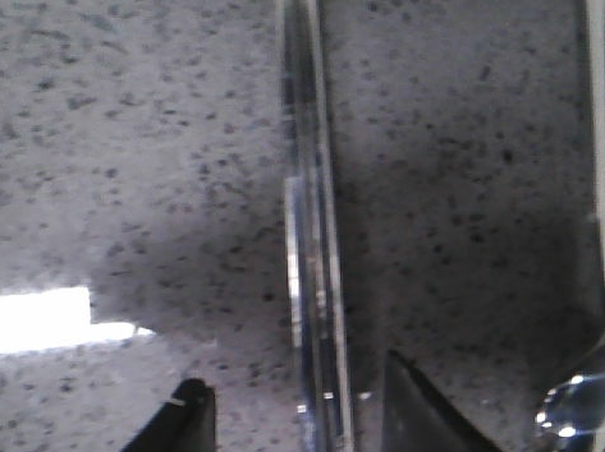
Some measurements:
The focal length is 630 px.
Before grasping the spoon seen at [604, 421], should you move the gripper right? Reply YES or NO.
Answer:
YES.
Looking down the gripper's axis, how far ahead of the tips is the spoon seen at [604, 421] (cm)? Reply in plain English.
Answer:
Moving straight along its axis, the tool tip reaches the level of the spoon seen at [604, 421] after 4 centimetres.
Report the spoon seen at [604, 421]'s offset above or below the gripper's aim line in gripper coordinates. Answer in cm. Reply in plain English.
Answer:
In the end effector's frame, the vertical correction needed to align with the spoon seen at [604, 421] is 3 centimetres down.
